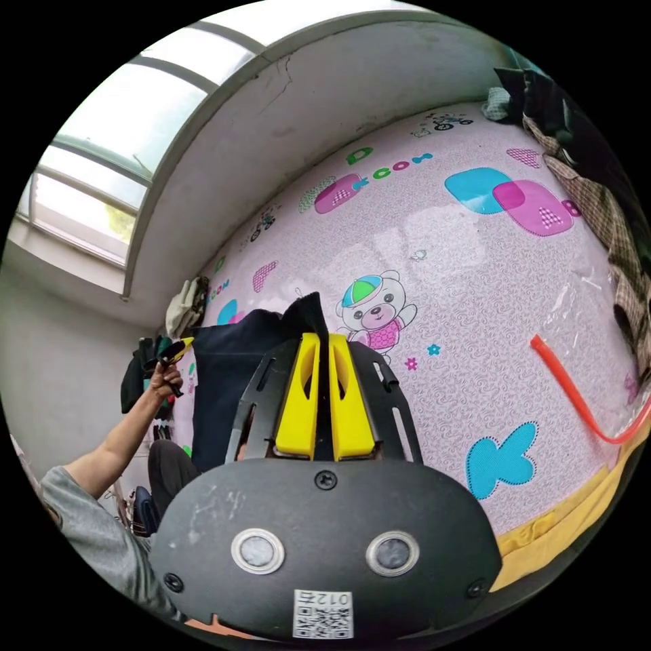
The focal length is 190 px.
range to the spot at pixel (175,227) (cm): 73.0
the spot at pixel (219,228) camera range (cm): 81.2
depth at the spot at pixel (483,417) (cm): 16.6
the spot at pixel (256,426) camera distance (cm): 6.1
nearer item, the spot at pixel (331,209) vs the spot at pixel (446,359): spot at pixel (446,359)
